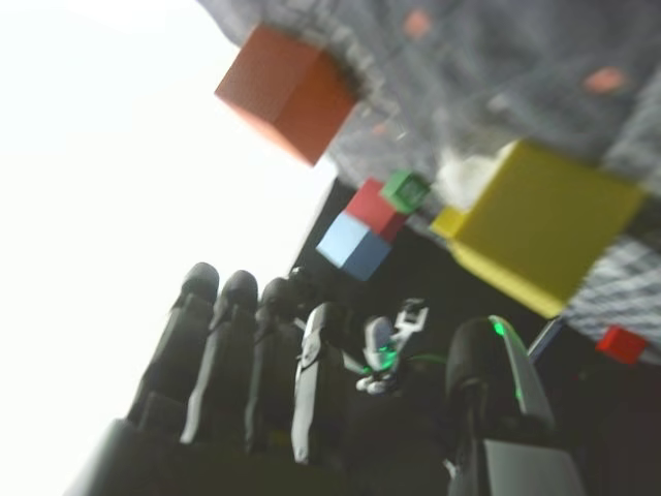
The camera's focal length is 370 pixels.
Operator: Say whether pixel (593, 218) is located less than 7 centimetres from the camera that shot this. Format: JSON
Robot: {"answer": false}
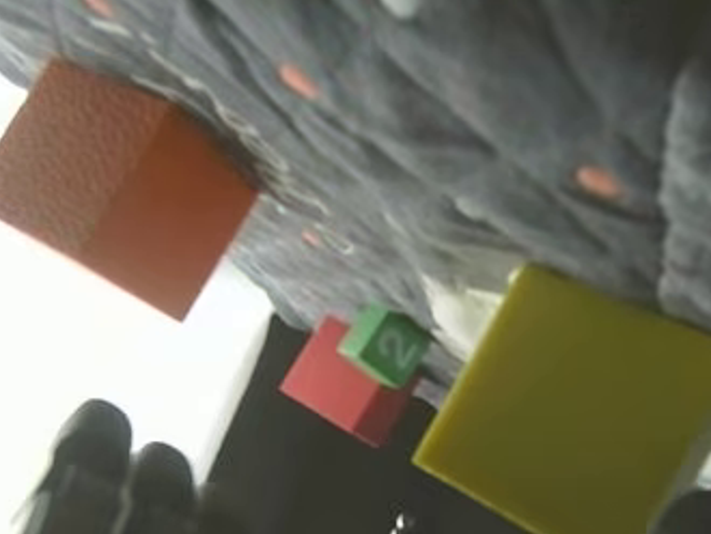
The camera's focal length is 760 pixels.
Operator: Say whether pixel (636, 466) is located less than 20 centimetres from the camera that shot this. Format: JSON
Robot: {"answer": true}
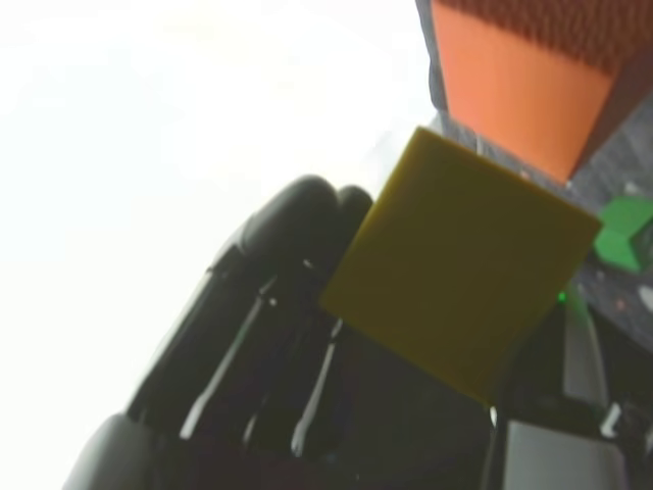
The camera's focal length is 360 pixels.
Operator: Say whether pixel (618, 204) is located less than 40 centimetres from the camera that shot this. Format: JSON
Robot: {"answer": true}
